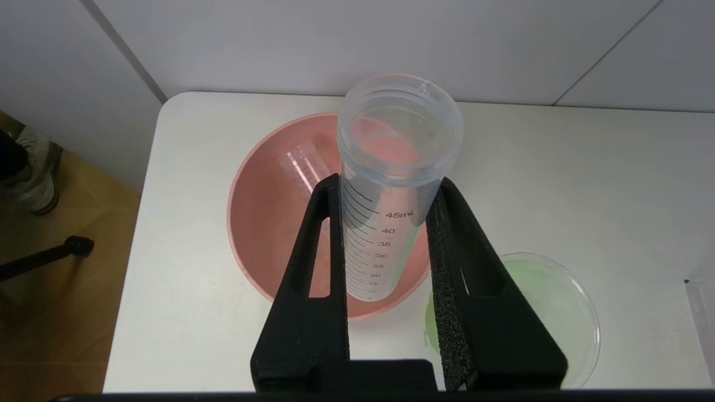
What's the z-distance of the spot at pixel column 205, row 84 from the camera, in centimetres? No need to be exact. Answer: 34
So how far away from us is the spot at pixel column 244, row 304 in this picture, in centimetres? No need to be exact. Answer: 30
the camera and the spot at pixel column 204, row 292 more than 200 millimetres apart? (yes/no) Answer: yes
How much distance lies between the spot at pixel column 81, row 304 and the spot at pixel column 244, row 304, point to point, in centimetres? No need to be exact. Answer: 96
